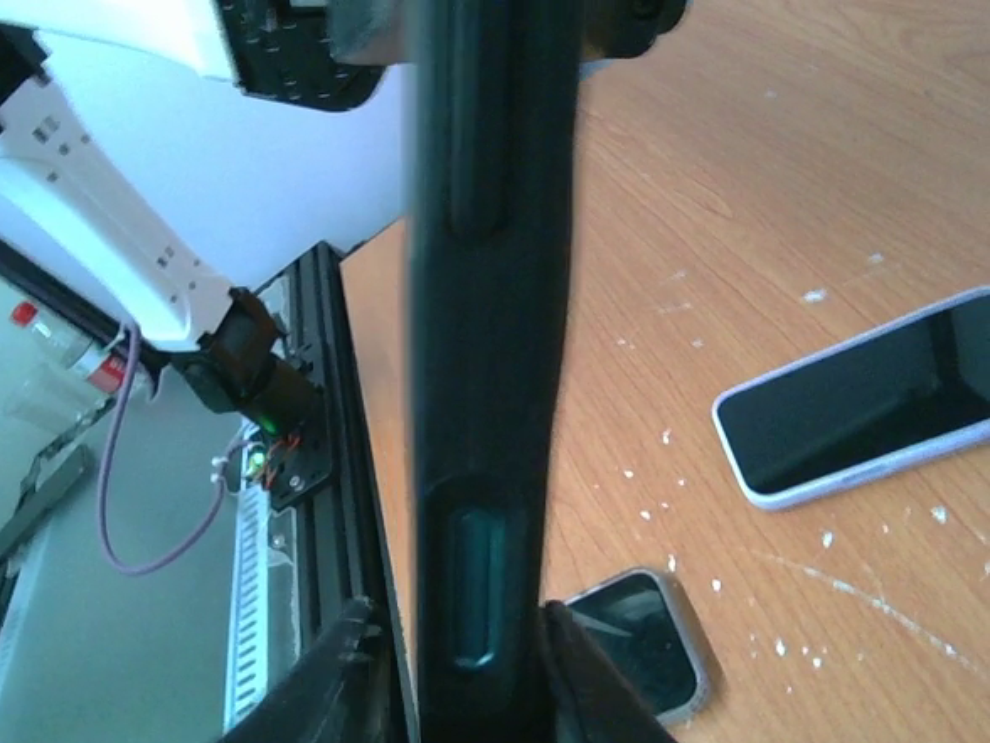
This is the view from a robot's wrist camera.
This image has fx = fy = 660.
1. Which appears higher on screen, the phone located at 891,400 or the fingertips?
the phone located at 891,400
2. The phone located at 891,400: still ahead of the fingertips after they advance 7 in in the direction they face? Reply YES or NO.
YES
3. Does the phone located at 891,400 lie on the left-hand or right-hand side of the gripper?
right
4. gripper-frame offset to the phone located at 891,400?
right 8.3 in, down 2.9 in, forward 8.5 in
